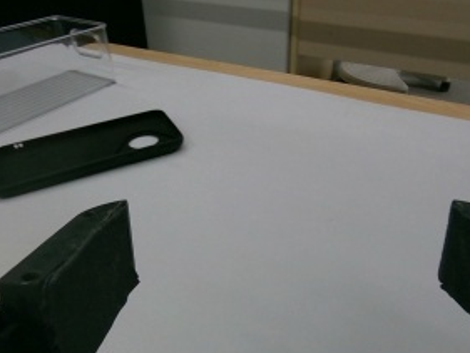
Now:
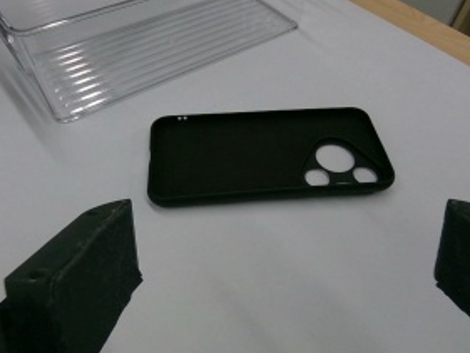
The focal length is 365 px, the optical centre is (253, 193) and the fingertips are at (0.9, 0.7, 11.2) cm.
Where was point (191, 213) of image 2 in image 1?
[26, 195]
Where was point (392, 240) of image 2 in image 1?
[188, 171]
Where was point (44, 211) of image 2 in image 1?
out of view
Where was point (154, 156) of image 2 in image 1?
out of view
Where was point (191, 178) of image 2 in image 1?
[27, 176]
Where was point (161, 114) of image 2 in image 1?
out of view
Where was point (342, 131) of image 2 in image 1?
[147, 126]
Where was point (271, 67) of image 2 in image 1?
[94, 107]
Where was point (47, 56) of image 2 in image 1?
out of view
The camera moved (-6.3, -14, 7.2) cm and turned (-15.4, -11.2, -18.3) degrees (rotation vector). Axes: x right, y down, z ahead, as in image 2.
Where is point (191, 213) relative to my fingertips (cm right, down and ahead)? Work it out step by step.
Same point in image 1: (26, 195)
Lens distortion: small
With the camera's turn undone = (26, 195) rotated by (15.4, 11.2, 18.3) degrees = (130, 41)
Shift in y = 41 - 213 = -172 px
Pixels from centre = 41 - 193 = -152 px
Depth = (focal length × move down - pixels from centre × move ahead) / shift = (365 × (-14) - (-152) × 7.2) / (-172) = (-5110 - (-1094.4)) / (-172) = -4015.6 / (-172) = 23.3 cm
Right of the camera = (x - centre x) × depth / focal length = (191 - 253) × 23.3 / 365 = -4.0 cm
Down from the camera = (y - centre y) × depth / focal length = (213 - 193) × 23.3 / 365 = 1.3 cm
From the fingertips = (right, down, depth) - fingertips = (-4.0, 1.3, 23.3) - (0.9, 0.7, 11.2) = (-4.9, 0.6, 12.1) cm
Between the fingers? no
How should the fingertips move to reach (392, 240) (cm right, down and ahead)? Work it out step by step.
Same point in image 1: (188, 171)
Lens distortion: small
With the camera's turn undone = (188, 171) rotated by (15.4, 11.2, 18.3) degrees = (284, 62)
Shift in y = 62 - 240 = -178 px
Pixels from centre = 62 - 193 = -131 px
Depth = (focal length × move down - pixels from centre × move ahead) / shift = (365 × (-14) - (-131) × 7.2) / (-178) = (-5110 - (-943.2)) / (-178) = -4166.8 / (-178) = 23.4 cm
Right of the camera = (x - centre x) × depth / focal length = (392 - 253) × 23.4 / 365 = 8.9 cm
Down from the camera = (y - centre y) × depth / focal length = (240 - 193) × 23.4 / 365 = 3.0 cm
From the fingertips = (right, down, depth) - fingertips = (8.9, 3.0, 23.4) - (0.9, 0.7, 11.2) = (8.0, 2.3, 12.2) cm
Between the fingers? no
